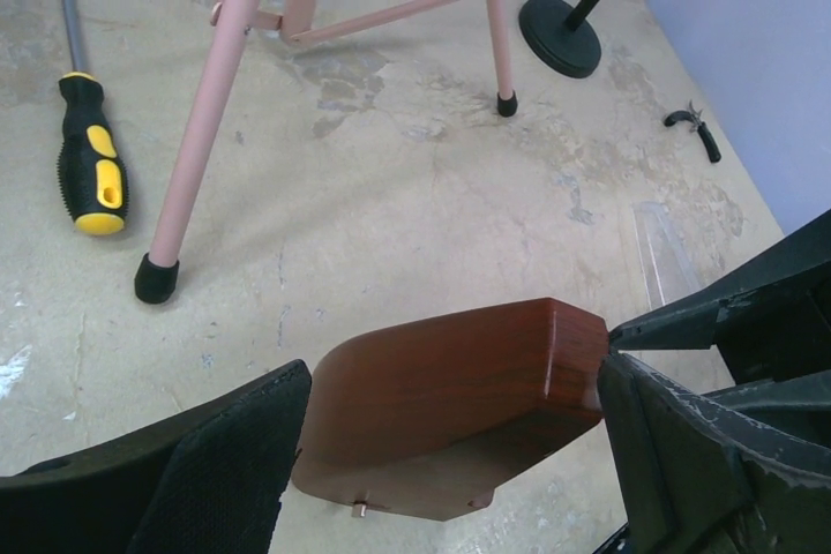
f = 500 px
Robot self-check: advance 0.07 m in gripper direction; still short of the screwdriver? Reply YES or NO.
YES
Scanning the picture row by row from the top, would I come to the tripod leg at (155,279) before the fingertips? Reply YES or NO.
YES.
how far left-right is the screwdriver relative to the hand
0.206 m left.
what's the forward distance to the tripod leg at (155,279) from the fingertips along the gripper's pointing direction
Approx. 0.099 m.
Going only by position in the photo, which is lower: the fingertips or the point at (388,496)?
The point at (388,496) is lower in the photo.
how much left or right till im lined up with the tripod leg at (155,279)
About 0.172 m left.
